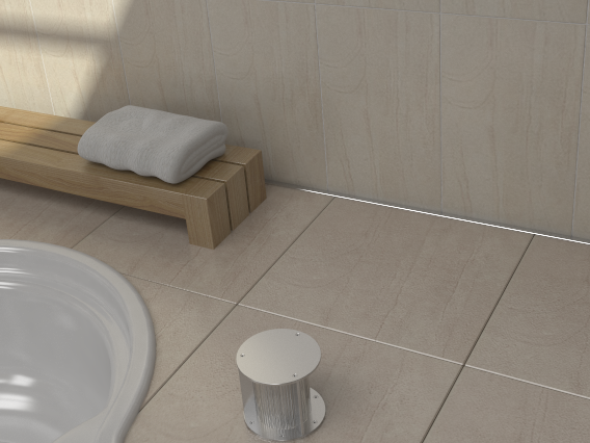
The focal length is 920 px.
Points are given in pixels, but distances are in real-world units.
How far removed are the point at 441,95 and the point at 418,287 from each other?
440 millimetres

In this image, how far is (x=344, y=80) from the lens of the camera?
86.3 inches

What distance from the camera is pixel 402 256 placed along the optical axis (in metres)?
2.11

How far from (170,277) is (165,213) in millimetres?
181

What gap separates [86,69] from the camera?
2569 mm

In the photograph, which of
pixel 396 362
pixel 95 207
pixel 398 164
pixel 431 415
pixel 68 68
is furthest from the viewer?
pixel 68 68

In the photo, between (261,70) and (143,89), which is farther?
(143,89)

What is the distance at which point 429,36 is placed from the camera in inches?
80.0

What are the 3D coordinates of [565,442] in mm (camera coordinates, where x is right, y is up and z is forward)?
(450, -367, 1599)

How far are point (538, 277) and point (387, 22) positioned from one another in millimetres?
643

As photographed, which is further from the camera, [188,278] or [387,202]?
[387,202]

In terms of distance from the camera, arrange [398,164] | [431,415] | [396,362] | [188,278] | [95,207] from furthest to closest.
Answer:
[95,207], [398,164], [188,278], [396,362], [431,415]

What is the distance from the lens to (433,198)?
2.24m

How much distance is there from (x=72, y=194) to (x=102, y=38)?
44cm

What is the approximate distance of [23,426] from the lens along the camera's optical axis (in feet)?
7.50

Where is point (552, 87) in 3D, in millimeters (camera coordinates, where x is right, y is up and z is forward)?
(539, 282, 1963)

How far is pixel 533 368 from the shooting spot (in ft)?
5.77

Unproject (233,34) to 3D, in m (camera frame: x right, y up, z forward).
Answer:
(-0.15, 0.47, 2.27)

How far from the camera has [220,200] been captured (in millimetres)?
2172

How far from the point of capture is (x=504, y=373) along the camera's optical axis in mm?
1752

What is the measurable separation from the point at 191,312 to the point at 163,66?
2.52 ft

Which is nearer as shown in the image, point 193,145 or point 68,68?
point 193,145

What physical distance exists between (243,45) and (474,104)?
1.95 feet
